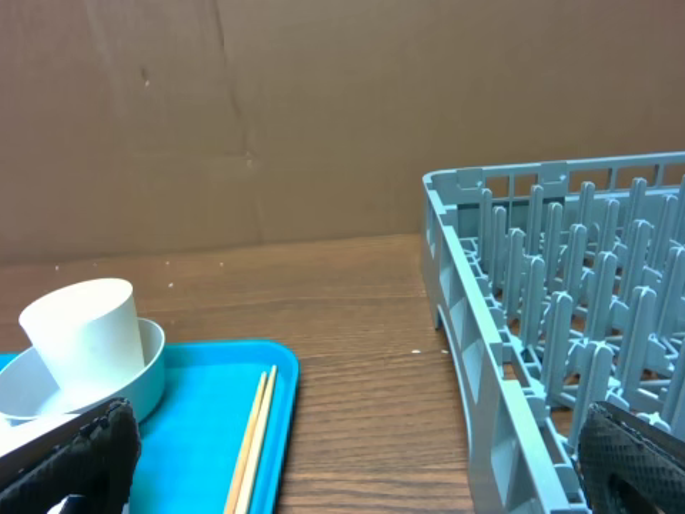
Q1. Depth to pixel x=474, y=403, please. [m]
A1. 0.267 m

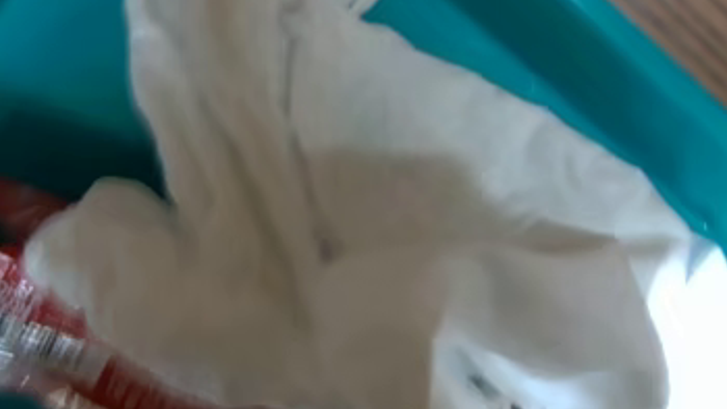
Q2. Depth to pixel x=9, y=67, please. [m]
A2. 0.124 m

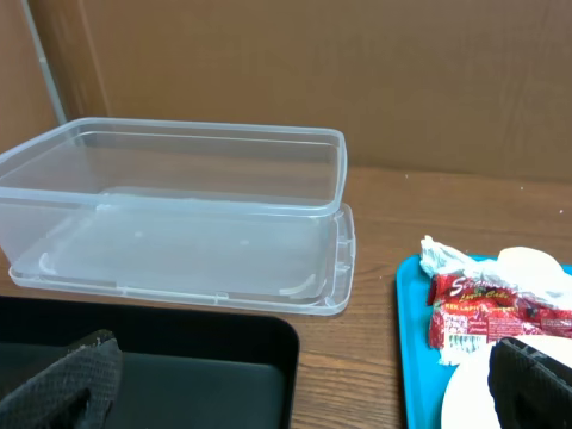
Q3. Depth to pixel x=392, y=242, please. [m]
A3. 0.422 m

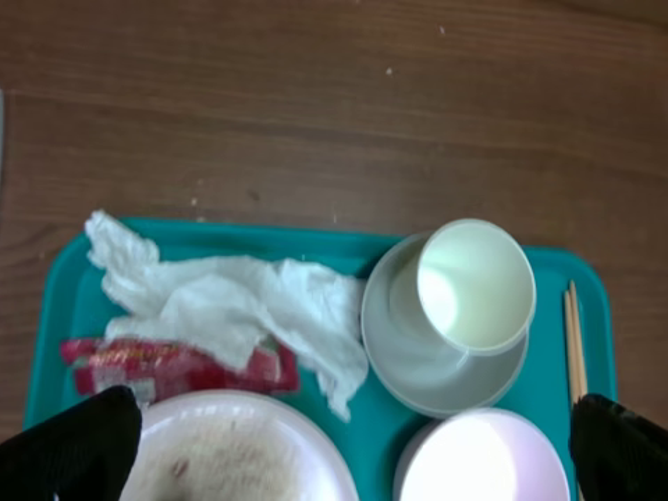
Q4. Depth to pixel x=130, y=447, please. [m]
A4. 0.094 m

